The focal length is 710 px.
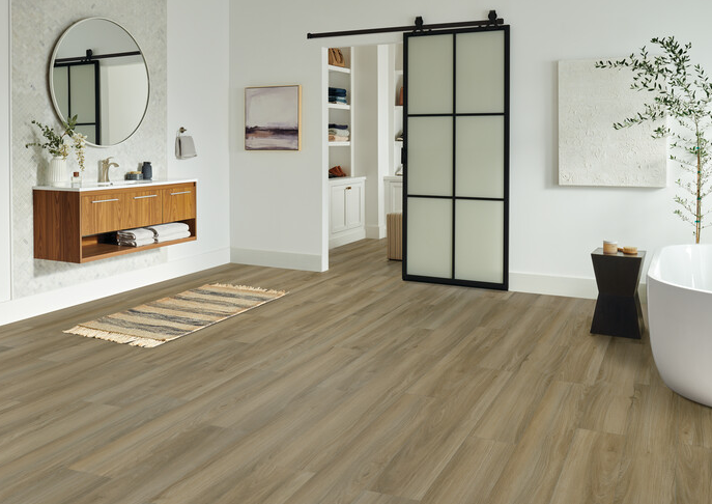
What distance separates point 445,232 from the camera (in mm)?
5984

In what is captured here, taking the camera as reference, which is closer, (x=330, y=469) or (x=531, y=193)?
(x=330, y=469)

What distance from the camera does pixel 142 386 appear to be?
3510mm

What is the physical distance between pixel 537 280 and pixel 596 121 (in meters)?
1.31

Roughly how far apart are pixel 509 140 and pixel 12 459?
422 cm

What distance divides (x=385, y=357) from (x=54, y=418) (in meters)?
1.75

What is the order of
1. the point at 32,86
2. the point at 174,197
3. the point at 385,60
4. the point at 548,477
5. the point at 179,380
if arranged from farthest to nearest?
the point at 385,60 → the point at 174,197 → the point at 32,86 → the point at 179,380 → the point at 548,477

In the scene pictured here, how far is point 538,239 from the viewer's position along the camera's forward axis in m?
5.64

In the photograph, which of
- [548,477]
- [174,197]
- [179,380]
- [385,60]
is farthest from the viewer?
[385,60]

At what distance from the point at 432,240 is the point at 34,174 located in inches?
123

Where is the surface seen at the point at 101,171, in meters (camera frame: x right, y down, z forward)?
(-1.93, -0.61, 5.35)

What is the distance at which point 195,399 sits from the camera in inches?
131

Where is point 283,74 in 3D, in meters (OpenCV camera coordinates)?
(-0.68, -1.66, 6.61)

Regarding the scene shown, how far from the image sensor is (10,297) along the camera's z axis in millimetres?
4721

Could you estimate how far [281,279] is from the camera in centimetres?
625

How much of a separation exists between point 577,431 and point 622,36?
336cm

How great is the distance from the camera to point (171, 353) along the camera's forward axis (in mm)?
4077

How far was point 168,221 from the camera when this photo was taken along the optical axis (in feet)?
18.4

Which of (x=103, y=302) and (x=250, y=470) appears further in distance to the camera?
(x=103, y=302)

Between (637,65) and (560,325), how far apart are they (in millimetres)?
1961

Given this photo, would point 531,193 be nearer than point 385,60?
Yes

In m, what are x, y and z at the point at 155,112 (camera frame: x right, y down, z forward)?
(-1.68, -1.17, 5.94)

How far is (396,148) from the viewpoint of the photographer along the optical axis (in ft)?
29.4
